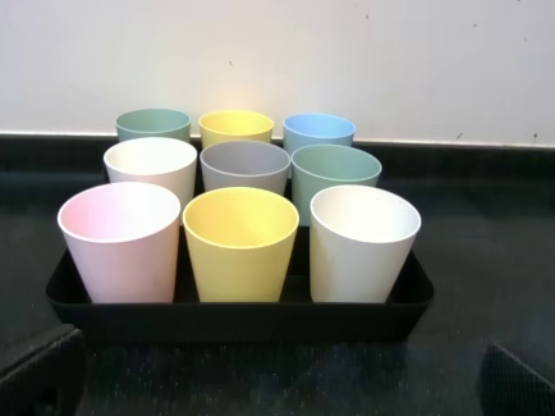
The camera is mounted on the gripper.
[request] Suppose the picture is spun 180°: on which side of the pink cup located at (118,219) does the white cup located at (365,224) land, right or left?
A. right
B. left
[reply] B.
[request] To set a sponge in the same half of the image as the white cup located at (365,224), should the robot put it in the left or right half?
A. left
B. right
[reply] B.
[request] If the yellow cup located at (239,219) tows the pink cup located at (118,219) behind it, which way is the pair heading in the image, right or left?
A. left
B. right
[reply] B.
